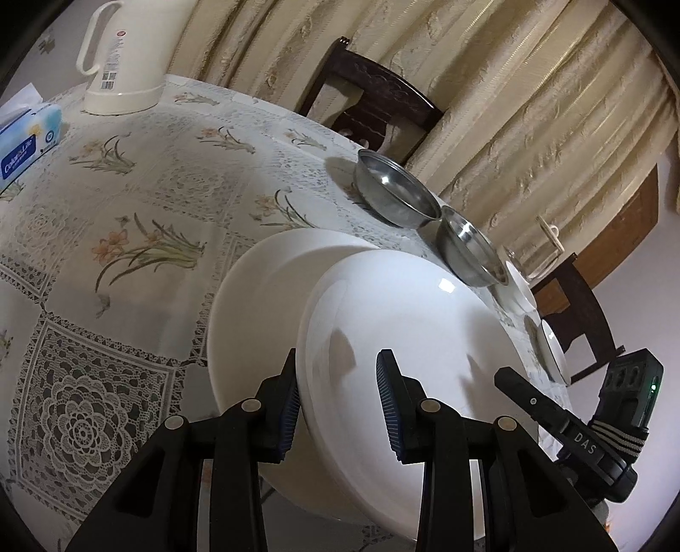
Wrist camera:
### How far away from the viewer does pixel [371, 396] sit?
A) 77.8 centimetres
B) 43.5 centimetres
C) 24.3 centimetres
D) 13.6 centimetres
D)

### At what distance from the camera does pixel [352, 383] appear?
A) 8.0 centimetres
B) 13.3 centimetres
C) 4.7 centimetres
B)

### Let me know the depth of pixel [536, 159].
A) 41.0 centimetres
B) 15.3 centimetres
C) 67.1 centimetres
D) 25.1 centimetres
C)

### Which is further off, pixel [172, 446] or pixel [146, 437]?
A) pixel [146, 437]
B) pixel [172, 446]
A)

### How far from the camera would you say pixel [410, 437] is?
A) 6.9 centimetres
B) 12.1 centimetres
A)

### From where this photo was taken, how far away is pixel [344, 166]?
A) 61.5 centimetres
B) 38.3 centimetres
B)

